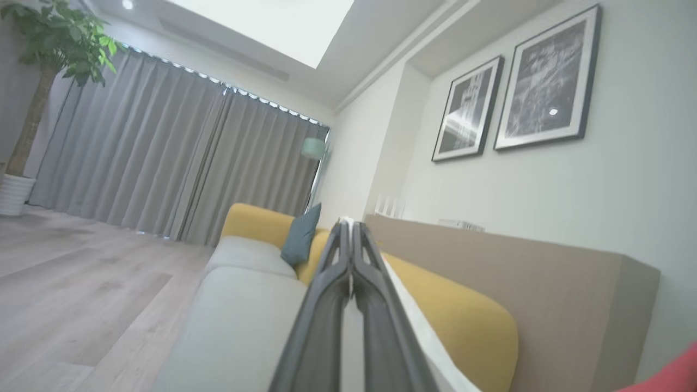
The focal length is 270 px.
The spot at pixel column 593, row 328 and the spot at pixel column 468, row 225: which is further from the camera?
The spot at pixel column 468, row 225.

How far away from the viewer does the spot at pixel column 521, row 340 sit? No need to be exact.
0.8 m.

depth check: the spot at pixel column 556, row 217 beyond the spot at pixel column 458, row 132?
No.

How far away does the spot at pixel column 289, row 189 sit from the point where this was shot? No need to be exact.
3.8 m.

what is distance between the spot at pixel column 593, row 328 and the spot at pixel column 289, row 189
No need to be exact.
3.5 m.

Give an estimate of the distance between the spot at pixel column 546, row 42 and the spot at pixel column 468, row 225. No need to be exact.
1.0 m.

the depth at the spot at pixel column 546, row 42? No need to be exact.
1.3 m.

